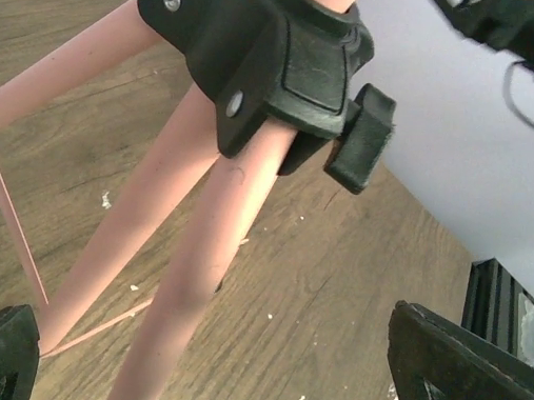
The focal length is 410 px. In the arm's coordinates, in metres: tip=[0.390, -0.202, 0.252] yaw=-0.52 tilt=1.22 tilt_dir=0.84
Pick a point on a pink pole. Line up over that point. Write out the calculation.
Pink pole: at (120, 34)
Going straight down, the gripper lands at: (193, 343)
Gap right in the image ≈ -0.039 m
Gap up in the image ≈ 0.072 m
Image right, in the arm's axes = (cos(yaw), sin(yaw)) = (cos(-0.52), sin(-0.52)) = (0.868, -0.497)
Image up, in the arm's axes = (-sin(yaw), cos(yaw)) = (0.497, 0.868)
Move = gap right × image right + gap up × image up = -0.039 × (0.868, -0.497) + 0.072 × (0.497, 0.868) = (0.002, 0.082) m
New position = tip + move = (0.390, -0.202) + (0.002, 0.082) = (0.392, -0.120) m
Length of the move = √(0.002² + 0.082²) = 0.082 m
Lined up already (within 0.02 m)? 0.082 ≥ 0.02, so no
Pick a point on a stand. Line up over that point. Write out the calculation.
Stand: at (263, 34)
Going straight down, the gripper lands at: (193, 343)
Gap right in the image ≈ -0.015 m, after correcting for the viewing angle (in raw pixels, the point is right of the landing spot)
Gap up in the image ≈ 0.040 m
Image right, in the arm's axes = (cos(yaw), sin(yaw)) = (cos(-0.52), sin(-0.52)) = (0.868, -0.497)
Image up, in the arm's axes = (-sin(yaw), cos(yaw)) = (0.497, 0.868)
Move = gap right × image right + gap up × image up = -0.015 × (0.868, -0.497) + 0.040 × (0.497, 0.868) = (0.007, 0.042) m
New position = tip + move = (0.390, -0.202) + (0.007, 0.042) = (0.397, -0.160) m
Length of the move = √(0.007² + 0.042²) = 0.043 m
Lined up already (within 0.02 m)? 0.043 ≥ 0.02, so no
